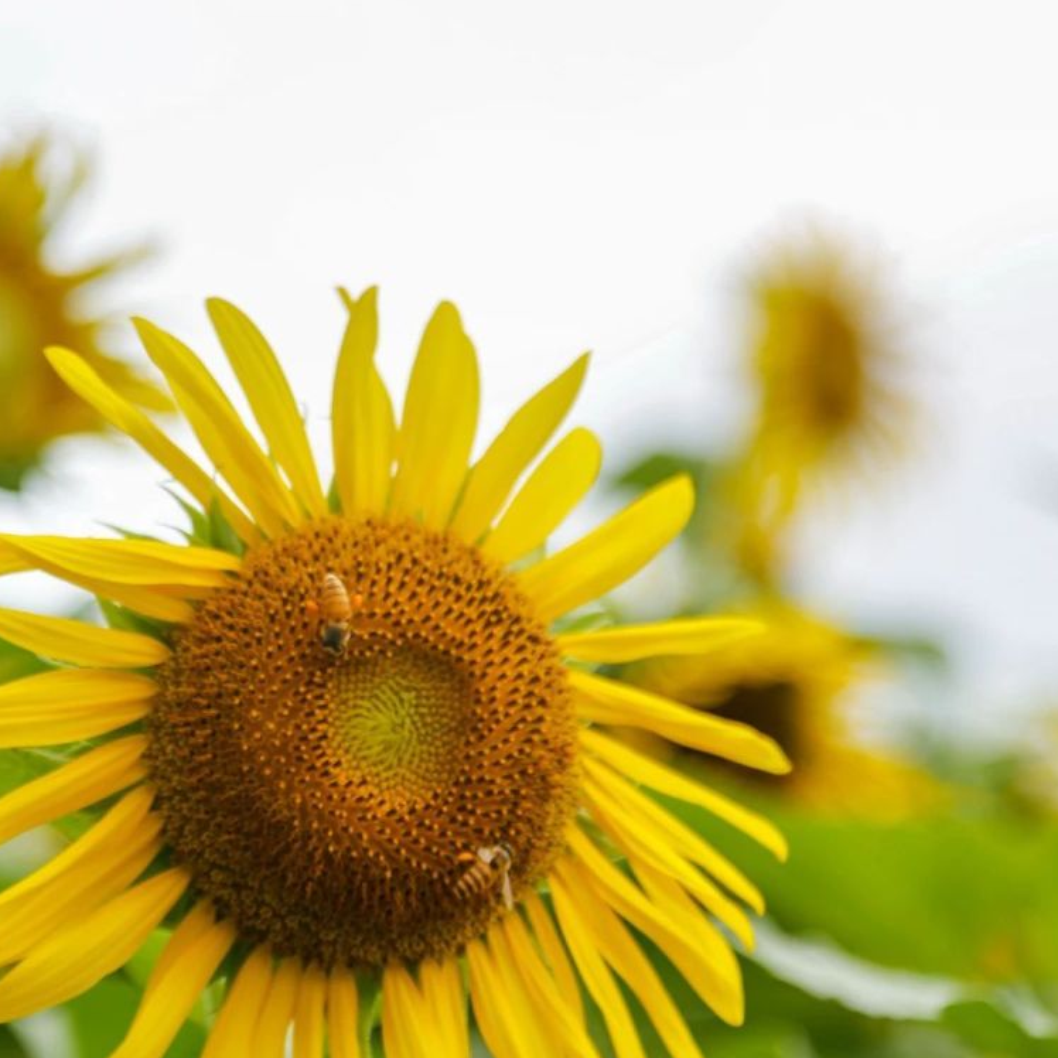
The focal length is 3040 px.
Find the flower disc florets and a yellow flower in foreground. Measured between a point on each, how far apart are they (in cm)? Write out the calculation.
Flower disc florets: at (365, 747), depth ≈ 48.9 cm
Yellow flower in foreground: at (354, 772), depth ≈ 48.6 cm
Gap across the image ≈ 0.4 cm
Depth gap = 48.9 − 48.6 = 0.3 cm
Distance = √(gap across the image² + depth gap²) = √(0.4² + 0.3²) = 0.5 cm
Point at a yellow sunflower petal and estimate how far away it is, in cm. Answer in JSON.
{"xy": [21, 714], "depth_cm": 46.8}
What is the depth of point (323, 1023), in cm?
48.4
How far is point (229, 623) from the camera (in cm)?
47.9
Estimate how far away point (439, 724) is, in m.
0.50
